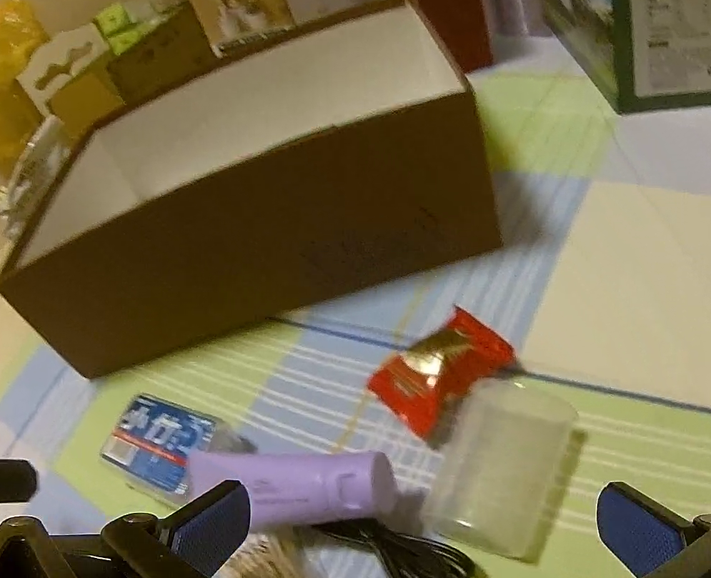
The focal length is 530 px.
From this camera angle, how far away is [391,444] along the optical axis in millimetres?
273

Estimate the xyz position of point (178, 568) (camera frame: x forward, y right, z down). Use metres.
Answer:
(0.072, -0.029, 0.042)

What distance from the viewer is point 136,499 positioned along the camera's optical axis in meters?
0.300

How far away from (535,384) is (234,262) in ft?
0.635

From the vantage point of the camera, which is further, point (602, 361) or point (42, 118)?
point (42, 118)

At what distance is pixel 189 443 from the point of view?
279mm

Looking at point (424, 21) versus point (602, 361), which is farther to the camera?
point (424, 21)

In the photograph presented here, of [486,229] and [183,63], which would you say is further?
[183,63]

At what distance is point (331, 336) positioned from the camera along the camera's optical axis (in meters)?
0.341

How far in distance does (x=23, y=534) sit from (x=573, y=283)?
302 mm

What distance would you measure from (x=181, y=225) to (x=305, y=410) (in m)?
0.133

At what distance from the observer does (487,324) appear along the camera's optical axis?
30.5 centimetres

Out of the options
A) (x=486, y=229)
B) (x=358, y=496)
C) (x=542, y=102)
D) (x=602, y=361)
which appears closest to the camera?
(x=358, y=496)

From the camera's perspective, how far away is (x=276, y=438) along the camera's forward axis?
0.988 ft

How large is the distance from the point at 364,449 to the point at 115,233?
0.646 ft

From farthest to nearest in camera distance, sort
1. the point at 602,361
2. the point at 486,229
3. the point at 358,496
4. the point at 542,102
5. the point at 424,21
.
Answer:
the point at 542,102 > the point at 424,21 > the point at 486,229 > the point at 602,361 > the point at 358,496

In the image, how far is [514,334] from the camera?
0.293 m

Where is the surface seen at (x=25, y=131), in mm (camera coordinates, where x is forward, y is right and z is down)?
(1343, -1002, -499)

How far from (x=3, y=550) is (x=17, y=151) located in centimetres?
172.0

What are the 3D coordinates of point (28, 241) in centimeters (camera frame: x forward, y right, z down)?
(37.1, -26.3, -4.6)

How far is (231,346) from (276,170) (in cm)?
13.9

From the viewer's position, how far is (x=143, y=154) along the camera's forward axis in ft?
1.737

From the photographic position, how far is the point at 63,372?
42.3cm
